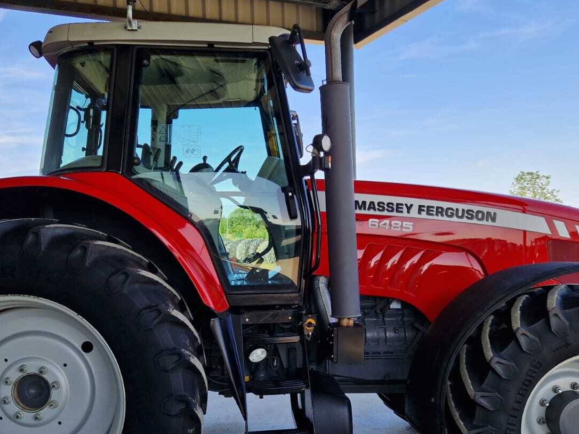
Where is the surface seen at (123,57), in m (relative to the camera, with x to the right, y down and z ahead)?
(-0.72, -0.69, 2.38)

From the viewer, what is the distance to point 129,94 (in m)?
2.36

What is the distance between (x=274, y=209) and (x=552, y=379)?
4.52 ft

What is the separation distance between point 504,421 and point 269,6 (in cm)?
495

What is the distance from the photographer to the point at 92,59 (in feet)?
7.91

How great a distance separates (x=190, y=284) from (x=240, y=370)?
456 millimetres

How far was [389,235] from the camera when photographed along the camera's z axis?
272 cm

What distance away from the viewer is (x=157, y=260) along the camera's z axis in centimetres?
233

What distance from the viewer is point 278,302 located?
2373 millimetres

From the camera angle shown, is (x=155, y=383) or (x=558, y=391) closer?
(x=155, y=383)

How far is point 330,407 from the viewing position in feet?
7.21

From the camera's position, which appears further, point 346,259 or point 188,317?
point 346,259

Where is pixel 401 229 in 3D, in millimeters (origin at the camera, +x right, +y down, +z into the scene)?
(550, 66, 2731)

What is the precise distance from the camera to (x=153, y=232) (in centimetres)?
214

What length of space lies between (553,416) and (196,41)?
7.13 feet

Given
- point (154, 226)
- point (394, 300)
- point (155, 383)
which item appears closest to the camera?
point (155, 383)

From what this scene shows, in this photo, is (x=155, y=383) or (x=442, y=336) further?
(x=442, y=336)

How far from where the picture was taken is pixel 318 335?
2.51 metres

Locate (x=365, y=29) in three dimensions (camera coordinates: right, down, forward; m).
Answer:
(0.82, -2.03, 6.16)

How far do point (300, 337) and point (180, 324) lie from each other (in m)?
0.66

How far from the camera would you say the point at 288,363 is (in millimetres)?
2420

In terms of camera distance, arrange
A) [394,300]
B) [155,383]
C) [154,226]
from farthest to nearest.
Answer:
[394,300] → [154,226] → [155,383]

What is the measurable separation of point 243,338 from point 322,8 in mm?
4664
